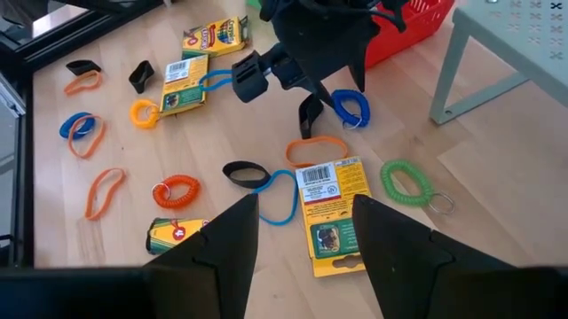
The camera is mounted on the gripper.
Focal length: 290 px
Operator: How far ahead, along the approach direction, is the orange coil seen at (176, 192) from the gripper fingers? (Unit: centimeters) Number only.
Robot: 21.8
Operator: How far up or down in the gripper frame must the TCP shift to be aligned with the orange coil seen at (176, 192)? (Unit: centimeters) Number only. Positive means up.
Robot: -10.7
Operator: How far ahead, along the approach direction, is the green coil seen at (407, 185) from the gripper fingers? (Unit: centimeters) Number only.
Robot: 16.9
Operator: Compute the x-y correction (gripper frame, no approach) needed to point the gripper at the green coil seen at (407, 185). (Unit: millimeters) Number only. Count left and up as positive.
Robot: (-116, -73)
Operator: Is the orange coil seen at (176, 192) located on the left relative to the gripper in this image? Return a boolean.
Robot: true
